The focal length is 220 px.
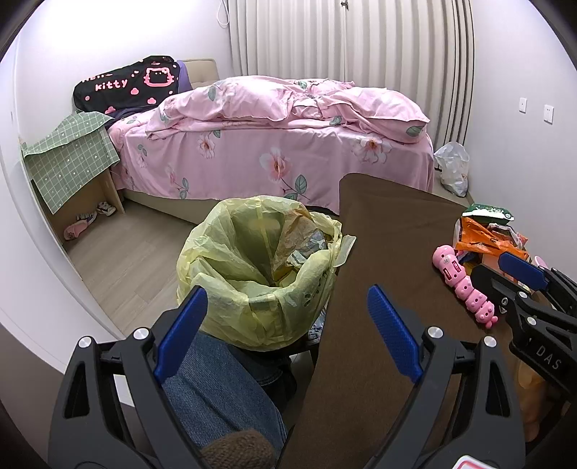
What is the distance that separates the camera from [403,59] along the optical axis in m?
1.434

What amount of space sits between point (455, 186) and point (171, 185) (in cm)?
207.2

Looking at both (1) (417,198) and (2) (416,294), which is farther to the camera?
(1) (417,198)

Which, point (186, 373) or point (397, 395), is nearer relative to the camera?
point (397, 395)

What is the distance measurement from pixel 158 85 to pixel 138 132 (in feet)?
2.856

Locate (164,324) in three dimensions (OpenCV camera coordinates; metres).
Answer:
(-0.049, 0.038, 0.074)

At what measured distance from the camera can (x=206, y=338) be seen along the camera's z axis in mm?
232

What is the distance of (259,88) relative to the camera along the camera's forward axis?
0.591 meters

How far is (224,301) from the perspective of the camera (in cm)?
25.8

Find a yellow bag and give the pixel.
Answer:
[260,260]

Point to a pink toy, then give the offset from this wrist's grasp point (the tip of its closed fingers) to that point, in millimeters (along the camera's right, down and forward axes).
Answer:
(465,284), offset (244, 39, 92)

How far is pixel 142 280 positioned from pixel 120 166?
0.854 m

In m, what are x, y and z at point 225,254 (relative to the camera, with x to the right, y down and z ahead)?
(-0.099, 0.038, 0.352)

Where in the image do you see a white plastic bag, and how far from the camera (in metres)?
(452, 167), 1.429 metres

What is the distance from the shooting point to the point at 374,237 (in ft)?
1.045

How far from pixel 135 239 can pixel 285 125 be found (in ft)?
3.570

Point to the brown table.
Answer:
(390, 252)

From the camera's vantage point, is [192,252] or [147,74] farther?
[147,74]

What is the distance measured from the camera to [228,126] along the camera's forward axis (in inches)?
27.08

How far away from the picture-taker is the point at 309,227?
0.363m

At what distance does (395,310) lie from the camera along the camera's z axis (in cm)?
8.4
